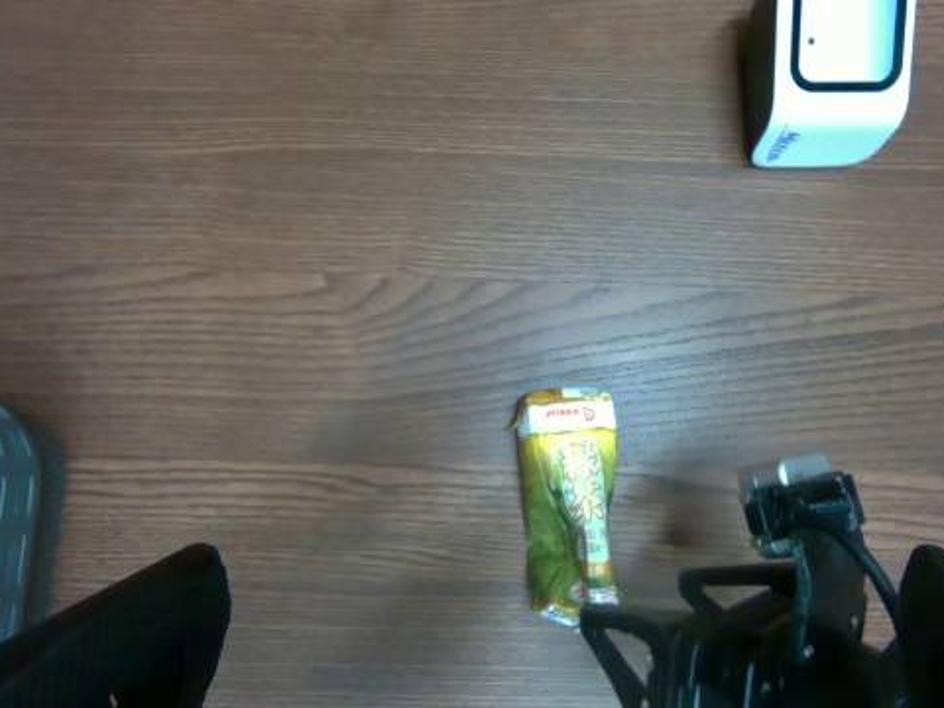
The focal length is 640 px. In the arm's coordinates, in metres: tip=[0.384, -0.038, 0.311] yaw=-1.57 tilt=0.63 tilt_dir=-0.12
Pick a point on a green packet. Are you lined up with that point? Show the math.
Green packet: pixel (569, 435)
Going straight down, the gripper lands at: (505, 491)
Offset right in the image ≈ 0.035 m
Offset up in the image ≈ 0.034 m
Image right, in the arm's axes = (cos(yaw), sin(yaw)) = (cos(-1.57), sin(-1.57)) = (0.001, -1.000)
Image up, in the arm's axes = (-sin(yaw), cos(yaw)) = (1.000, 0.001)
Move = offset right × image right + offset up × image up = 0.035 × (0.001, -1.000) + 0.034 × (1.000, 0.001) = (0.034, -0.035) m
Goal = tip + move = (0.384, -0.038) + (0.034, -0.035) = (0.418, -0.073) m
Distance to move = √(0.034² + (-0.035)²) = 0.049 m
Lined up (within 0.02 m)? 0.049 ≥ 0.02, so no
